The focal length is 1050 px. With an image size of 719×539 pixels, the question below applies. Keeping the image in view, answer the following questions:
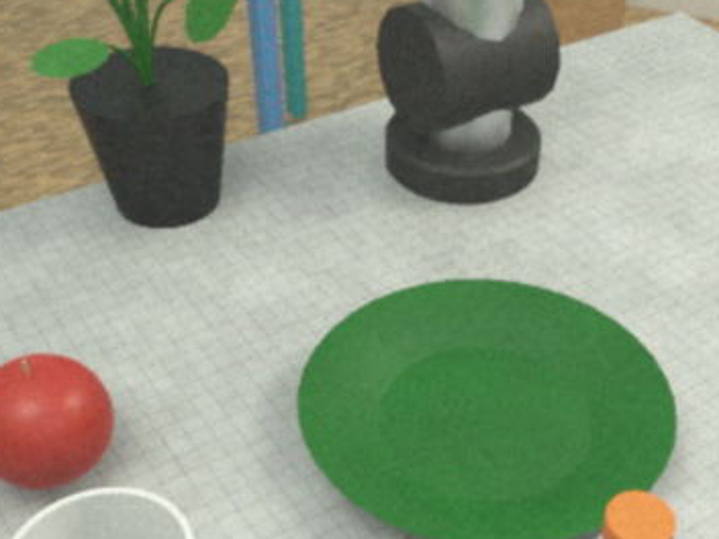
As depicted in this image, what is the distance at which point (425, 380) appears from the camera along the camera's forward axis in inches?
27.70

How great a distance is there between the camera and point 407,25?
0.822 meters

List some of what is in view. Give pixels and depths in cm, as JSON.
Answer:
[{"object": "plate", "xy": [485, 413], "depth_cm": 67.8}]

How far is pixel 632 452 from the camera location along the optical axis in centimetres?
63.4

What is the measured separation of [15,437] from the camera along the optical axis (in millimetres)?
595

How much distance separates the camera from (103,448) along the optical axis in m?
0.627

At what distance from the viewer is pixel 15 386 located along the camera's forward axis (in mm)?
606

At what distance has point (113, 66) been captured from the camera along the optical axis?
83.8 centimetres

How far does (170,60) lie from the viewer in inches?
33.33
